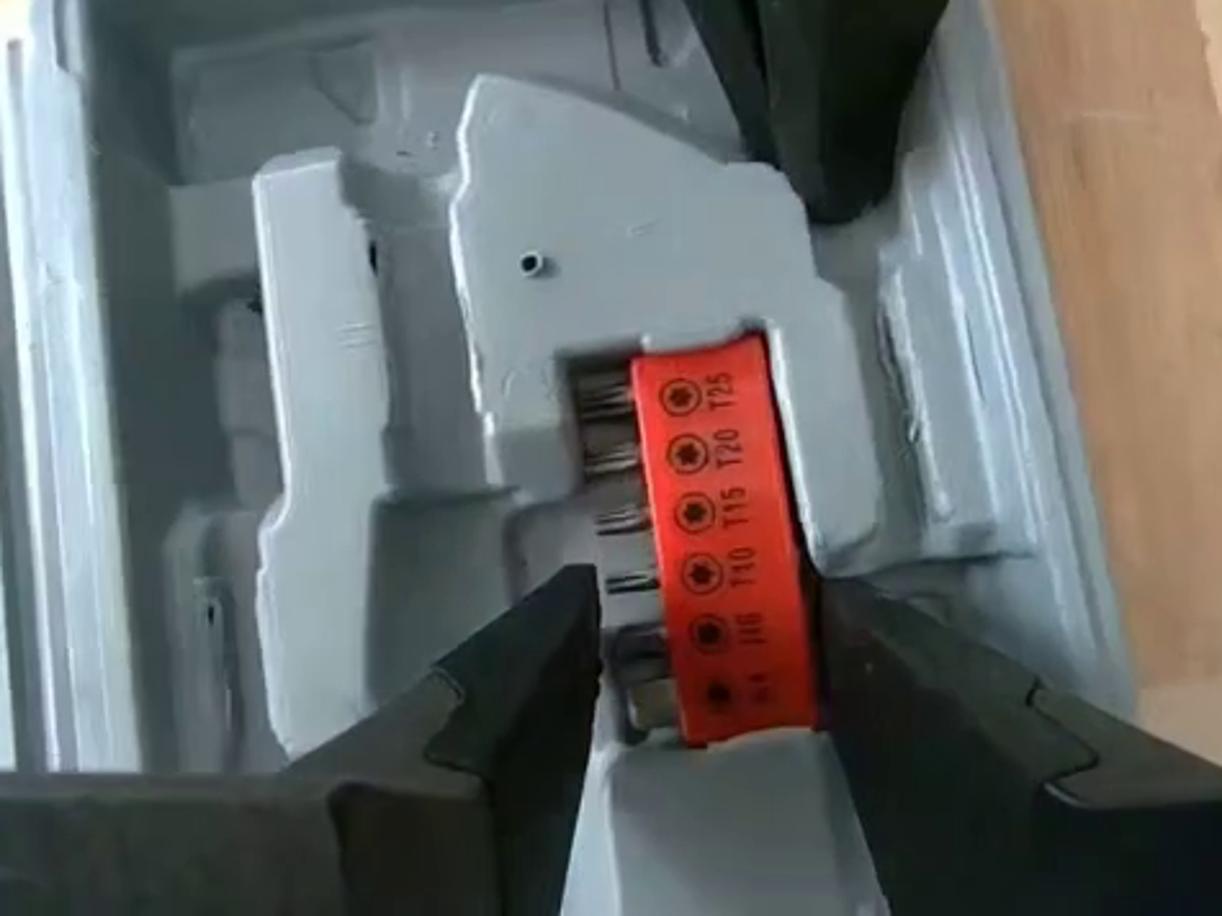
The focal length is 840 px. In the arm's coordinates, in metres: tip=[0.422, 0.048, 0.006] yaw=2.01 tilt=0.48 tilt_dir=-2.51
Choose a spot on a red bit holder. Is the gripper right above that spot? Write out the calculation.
Red bit holder: pixel (721, 541)
Spot straight below the gripper: (708, 605)
Error right in the image ≈ 0.002 m
Error up in the image ≈ 0.008 m
Image right, in the arm's axes = (cos(yaw), sin(yaw)) = (cos(2.01), sin(2.01)) = (-0.425, 0.905)
Image up, in the arm's axes = (-sin(yaw), cos(yaw)) = (-0.905, -0.425)
Move = error right × image right + error up × image up = 0.002 × (-0.425, 0.905) + 0.008 × (-0.905, -0.425) = (-0.008, -0.002) m
Goal = tip + move = (0.422, 0.048) + (-0.008, -0.002) = (0.414, 0.046) m
Length of the move = √((-0.008)² + (-0.002)²) = 0.008 m
Lined up (within 0.02 m)? 0.008 < 0.02, so yes
